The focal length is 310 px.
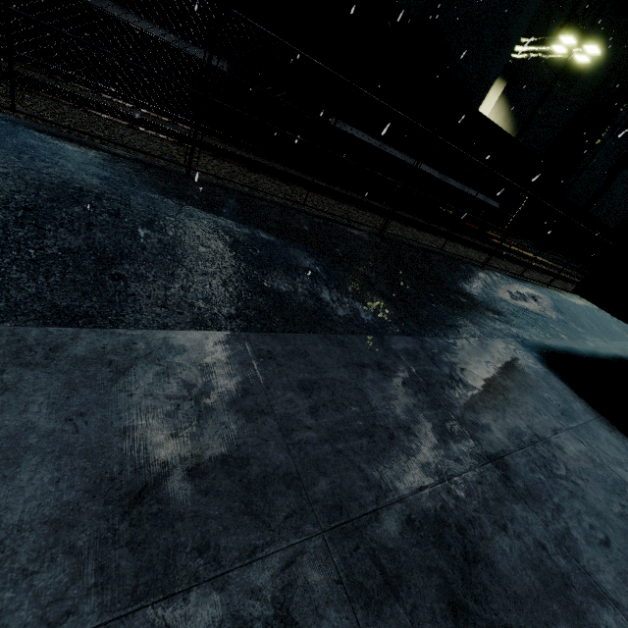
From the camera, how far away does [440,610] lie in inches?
47.7

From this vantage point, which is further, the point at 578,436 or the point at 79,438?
the point at 578,436

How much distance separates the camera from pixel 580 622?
1397mm

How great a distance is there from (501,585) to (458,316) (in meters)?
4.85

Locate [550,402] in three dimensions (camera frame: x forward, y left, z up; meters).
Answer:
(3.15, -2.38, -0.89)

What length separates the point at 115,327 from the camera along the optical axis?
234 cm

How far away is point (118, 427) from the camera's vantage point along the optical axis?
1.29 meters

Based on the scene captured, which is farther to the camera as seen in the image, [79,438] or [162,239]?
[162,239]

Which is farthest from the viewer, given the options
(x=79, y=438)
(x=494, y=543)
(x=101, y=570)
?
(x=494, y=543)

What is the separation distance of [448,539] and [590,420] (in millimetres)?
2756

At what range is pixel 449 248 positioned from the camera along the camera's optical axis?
899 cm

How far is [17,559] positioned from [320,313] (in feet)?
10.1

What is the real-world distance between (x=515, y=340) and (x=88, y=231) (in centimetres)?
520

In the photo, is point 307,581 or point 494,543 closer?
point 307,581

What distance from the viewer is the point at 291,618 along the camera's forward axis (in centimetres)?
102

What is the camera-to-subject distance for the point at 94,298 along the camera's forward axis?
249 centimetres

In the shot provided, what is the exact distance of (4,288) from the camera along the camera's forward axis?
2221 mm

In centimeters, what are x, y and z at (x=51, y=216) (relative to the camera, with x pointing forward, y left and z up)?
(276, 231, 86)

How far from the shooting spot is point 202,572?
102 cm

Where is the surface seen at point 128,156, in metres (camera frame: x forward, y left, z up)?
(4.64, 2.75, 2.33)

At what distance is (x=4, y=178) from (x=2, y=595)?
338cm

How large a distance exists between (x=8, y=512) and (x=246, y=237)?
333 centimetres

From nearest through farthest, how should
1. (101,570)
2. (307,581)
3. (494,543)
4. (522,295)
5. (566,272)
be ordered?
(101,570)
(307,581)
(494,543)
(522,295)
(566,272)
